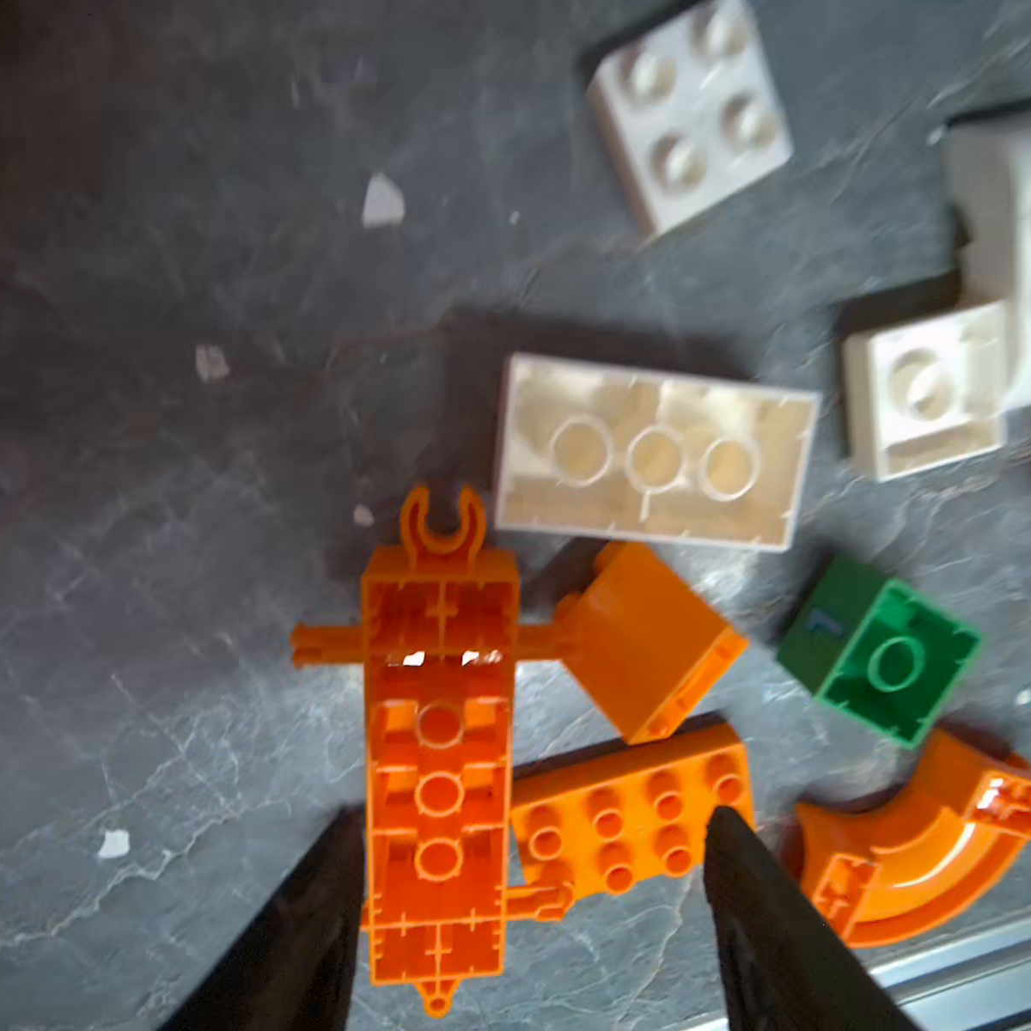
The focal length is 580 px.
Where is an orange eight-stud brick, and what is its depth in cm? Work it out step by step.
Pixel: (628, 829)
Opposite edges: (618, 751), (653, 877)
Apparent span = √((653 − 618)² + (877 − 751)²) = 131 px
Actual span ≈ 3.3 cm
Distance = focal length × actual span ÷ apparent span = 580 × 3.3 ÷ 131 = 14.6 cm
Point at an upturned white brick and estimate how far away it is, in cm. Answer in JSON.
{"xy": [653, 452], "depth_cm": 11.9}
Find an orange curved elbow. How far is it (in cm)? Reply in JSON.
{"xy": [923, 857], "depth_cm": 16.3}
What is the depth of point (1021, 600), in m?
0.16
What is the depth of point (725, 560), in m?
0.15
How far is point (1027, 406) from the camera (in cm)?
15.0
